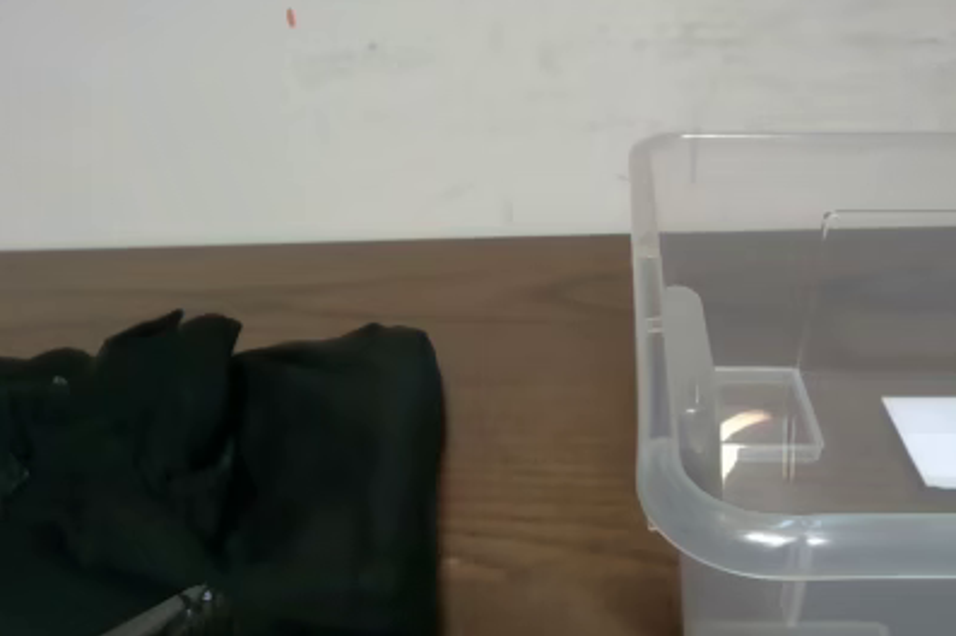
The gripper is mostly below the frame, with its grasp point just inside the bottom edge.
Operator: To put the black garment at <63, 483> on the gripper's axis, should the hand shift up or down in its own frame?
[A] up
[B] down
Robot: [B]
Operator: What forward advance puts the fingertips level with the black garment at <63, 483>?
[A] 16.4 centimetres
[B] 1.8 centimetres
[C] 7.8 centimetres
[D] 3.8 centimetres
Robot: [A]
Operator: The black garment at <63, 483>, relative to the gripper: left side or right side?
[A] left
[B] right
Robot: [A]
